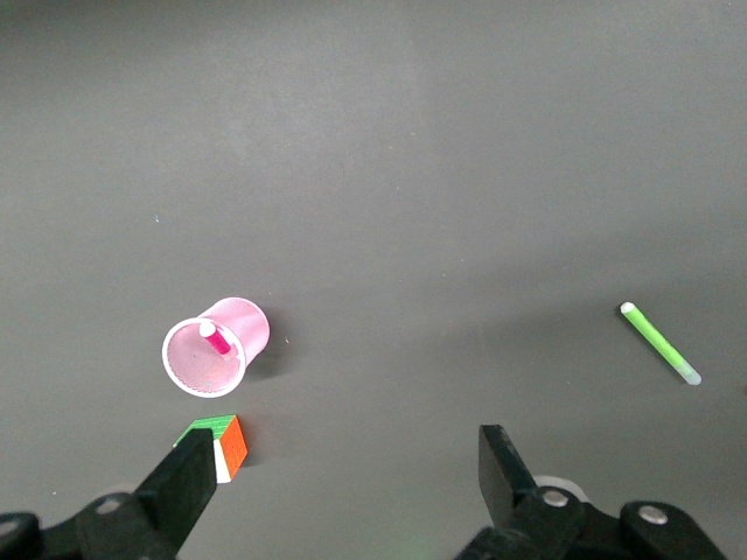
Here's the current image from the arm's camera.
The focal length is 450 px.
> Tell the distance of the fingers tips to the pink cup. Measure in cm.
41.1cm
